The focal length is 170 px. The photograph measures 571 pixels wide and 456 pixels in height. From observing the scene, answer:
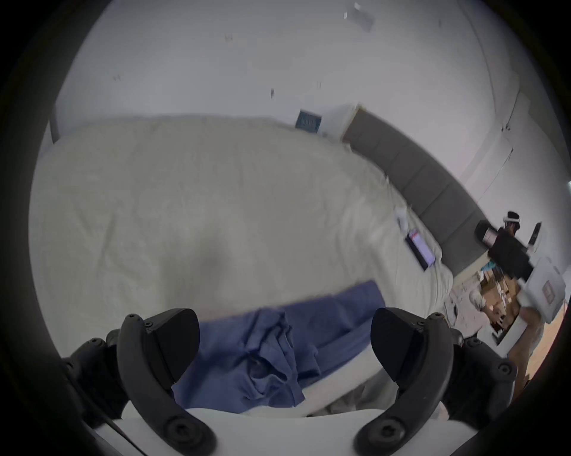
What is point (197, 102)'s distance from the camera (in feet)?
2.280

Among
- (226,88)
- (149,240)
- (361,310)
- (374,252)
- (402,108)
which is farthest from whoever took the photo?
(402,108)

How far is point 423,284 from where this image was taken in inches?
16.66

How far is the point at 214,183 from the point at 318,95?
0.995 meters

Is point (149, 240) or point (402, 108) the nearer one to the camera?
point (149, 240)

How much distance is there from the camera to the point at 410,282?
1.340 ft

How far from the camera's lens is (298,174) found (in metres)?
0.515

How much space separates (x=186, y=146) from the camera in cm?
43.3

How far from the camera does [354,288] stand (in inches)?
12.84

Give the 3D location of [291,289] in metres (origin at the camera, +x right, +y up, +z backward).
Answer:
(0.010, -0.108, -0.289)

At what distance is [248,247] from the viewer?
309mm

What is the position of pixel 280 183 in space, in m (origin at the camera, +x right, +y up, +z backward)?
(-0.016, 0.124, -0.452)

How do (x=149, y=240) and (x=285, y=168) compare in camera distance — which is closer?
(x=149, y=240)

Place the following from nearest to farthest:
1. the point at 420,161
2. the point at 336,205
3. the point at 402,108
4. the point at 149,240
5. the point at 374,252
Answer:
1. the point at 149,240
2. the point at 374,252
3. the point at 336,205
4. the point at 420,161
5. the point at 402,108

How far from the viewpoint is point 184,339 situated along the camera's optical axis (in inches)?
2.50

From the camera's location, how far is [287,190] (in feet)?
1.450

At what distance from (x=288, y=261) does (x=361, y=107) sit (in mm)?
1209

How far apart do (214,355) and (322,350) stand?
0.532ft

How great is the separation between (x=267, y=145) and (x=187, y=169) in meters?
0.326

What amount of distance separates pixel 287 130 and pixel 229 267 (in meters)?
0.774

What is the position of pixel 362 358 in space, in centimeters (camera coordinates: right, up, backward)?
(15.0, -25.6, -24.5)

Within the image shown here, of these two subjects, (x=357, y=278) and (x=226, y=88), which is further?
(x=226, y=88)

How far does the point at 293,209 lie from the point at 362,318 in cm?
28.8
